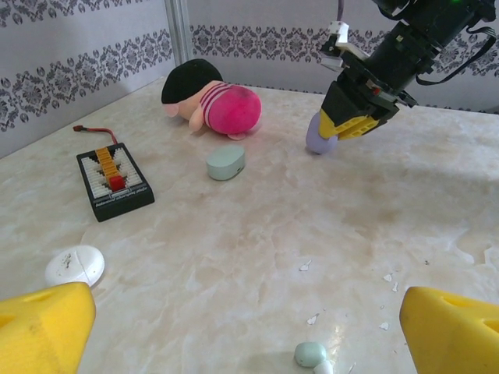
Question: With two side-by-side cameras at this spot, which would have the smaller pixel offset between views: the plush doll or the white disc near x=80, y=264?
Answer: the plush doll

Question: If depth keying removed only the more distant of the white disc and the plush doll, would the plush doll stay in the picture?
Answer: no

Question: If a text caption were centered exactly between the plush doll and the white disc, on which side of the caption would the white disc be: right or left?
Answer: left

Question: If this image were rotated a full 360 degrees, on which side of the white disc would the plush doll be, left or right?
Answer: right

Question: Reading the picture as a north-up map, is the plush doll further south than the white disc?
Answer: no

